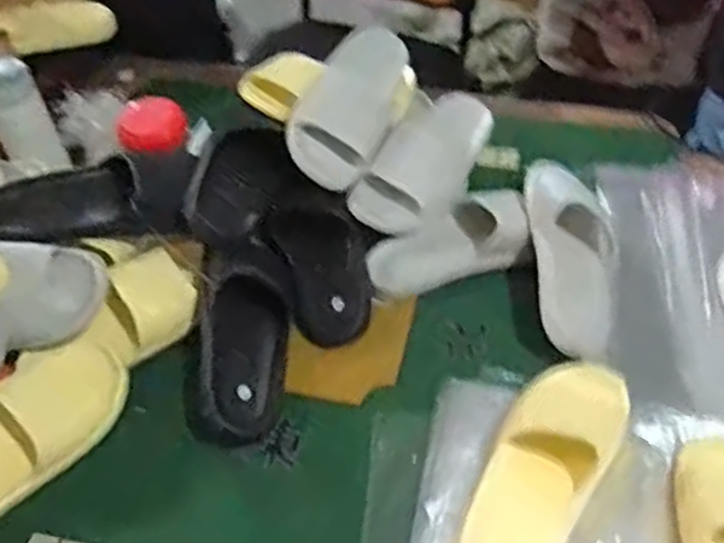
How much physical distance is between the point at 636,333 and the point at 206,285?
48.0cm

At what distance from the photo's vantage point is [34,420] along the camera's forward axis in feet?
2.506

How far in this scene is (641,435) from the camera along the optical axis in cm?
71.0

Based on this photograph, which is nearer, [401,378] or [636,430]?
[636,430]

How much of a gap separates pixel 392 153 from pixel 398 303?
190 mm

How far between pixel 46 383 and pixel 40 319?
0.067 m

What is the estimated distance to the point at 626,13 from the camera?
1.403 metres

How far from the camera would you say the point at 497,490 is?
0.684 m

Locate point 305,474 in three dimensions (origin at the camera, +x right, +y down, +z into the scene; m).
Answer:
(-0.055, 0.207, 0.755)

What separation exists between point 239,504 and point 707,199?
2.167 feet

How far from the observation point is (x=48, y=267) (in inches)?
31.49

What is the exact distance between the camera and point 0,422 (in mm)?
754

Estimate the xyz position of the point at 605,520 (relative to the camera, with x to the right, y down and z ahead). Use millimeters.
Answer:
(223, 228, 660)

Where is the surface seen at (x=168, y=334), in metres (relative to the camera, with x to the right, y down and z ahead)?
(-0.209, 0.069, 0.816)

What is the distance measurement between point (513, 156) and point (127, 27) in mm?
651

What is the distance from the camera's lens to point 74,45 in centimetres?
111.3

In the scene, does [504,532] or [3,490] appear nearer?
[504,532]

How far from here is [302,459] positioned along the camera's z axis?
2.503 ft

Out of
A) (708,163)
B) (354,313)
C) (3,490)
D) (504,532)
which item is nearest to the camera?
(504,532)

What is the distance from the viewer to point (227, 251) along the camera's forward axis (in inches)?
32.98

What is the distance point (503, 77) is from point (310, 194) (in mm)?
1409

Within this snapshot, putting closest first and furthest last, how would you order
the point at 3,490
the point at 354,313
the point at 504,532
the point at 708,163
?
the point at 504,532, the point at 3,490, the point at 354,313, the point at 708,163

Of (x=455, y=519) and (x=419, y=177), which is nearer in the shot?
(x=455, y=519)
